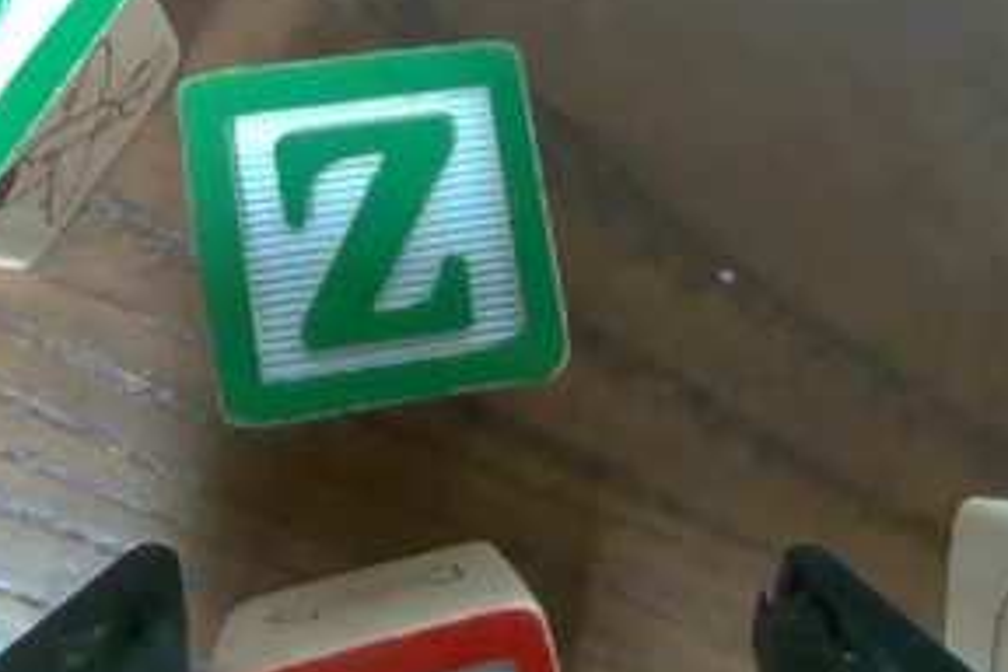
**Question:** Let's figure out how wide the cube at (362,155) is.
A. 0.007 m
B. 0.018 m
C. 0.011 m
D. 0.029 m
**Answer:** D

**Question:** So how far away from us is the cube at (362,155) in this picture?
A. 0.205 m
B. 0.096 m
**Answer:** B

